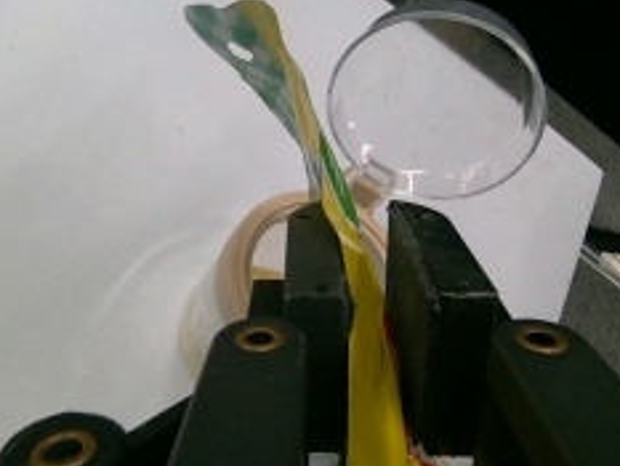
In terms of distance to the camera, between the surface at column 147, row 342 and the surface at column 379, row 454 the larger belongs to the surface at column 147, row 342.
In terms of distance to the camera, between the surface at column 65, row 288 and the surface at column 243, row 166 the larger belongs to the surface at column 243, row 166.
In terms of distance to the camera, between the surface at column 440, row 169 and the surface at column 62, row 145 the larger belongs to the surface at column 62, row 145.
